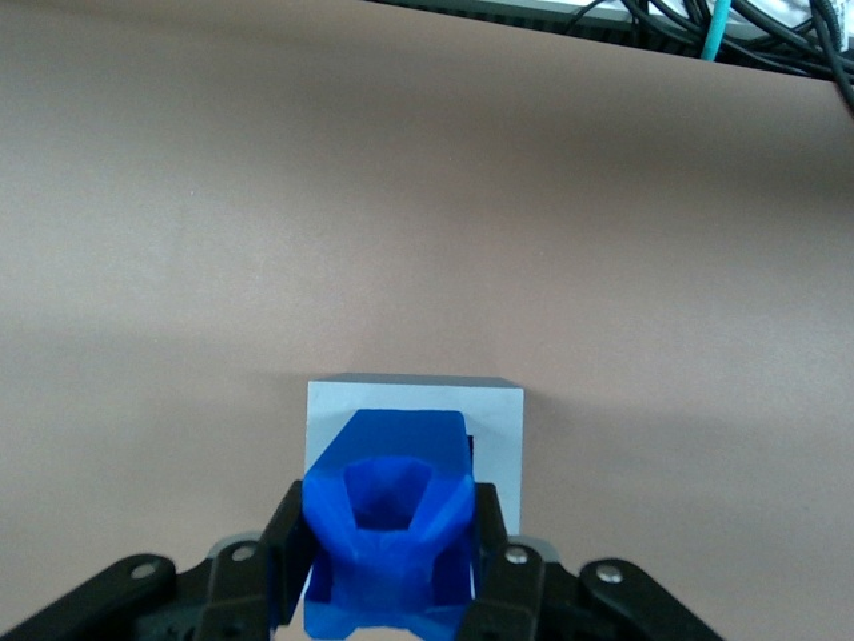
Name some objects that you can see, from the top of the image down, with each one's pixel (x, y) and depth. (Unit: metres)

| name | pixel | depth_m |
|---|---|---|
| black cable | [641, 35] | 0.316 |
| light blue box | [491, 409] | 0.216 |

